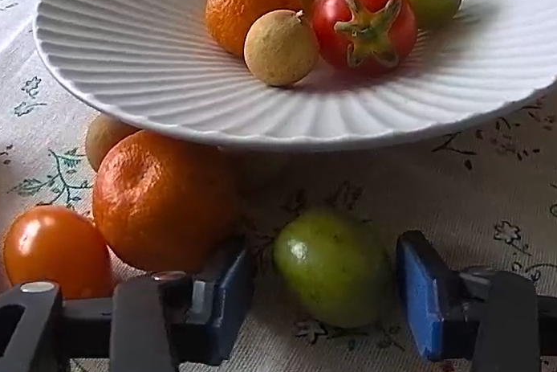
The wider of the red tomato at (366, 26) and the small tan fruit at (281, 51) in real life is the red tomato.
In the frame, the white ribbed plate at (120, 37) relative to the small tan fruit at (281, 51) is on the left.
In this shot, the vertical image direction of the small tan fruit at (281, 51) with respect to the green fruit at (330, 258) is up.
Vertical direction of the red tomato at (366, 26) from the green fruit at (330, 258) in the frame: up
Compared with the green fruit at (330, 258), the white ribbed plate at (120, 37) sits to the left in the photo.
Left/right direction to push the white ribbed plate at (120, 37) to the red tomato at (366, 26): right.
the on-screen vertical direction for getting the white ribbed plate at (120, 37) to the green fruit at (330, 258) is down
